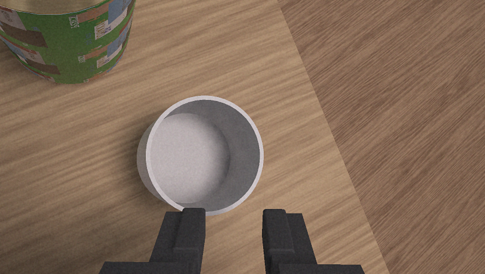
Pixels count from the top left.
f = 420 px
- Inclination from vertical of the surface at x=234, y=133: 0°
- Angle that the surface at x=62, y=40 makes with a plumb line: 0°
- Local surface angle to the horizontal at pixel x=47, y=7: 45°
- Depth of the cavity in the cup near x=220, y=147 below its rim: 52 millimetres
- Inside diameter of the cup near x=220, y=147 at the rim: 54 millimetres
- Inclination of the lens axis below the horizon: 71°
